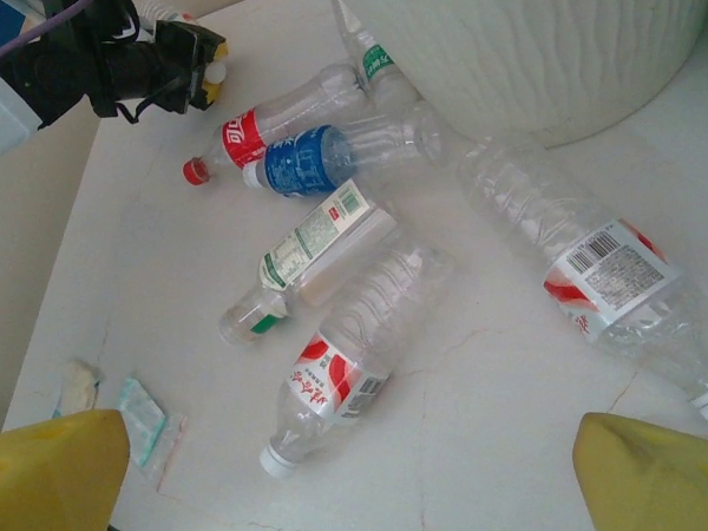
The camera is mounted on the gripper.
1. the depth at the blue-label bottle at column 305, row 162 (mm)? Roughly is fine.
422 millimetres
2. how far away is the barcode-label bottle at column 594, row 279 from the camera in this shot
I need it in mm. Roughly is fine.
273 millimetres
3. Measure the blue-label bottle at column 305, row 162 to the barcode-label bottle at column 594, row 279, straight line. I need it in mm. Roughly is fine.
259 millimetres
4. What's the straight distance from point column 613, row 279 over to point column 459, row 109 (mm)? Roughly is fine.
175 millimetres
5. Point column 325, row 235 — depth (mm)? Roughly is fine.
382 millimetres
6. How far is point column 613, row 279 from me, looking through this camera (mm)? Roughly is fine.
269 millimetres
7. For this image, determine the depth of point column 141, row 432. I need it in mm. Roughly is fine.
516 millimetres
